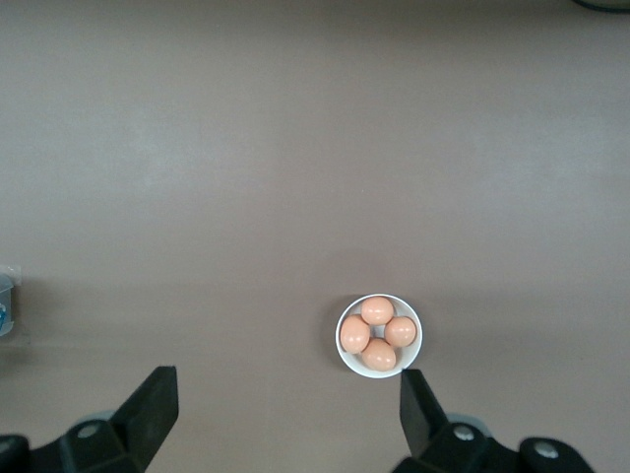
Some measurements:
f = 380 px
[request] Hey, how wide's the egg at (379,357)?
Options: 21 mm | 44 mm | 10 mm
[reply] 44 mm
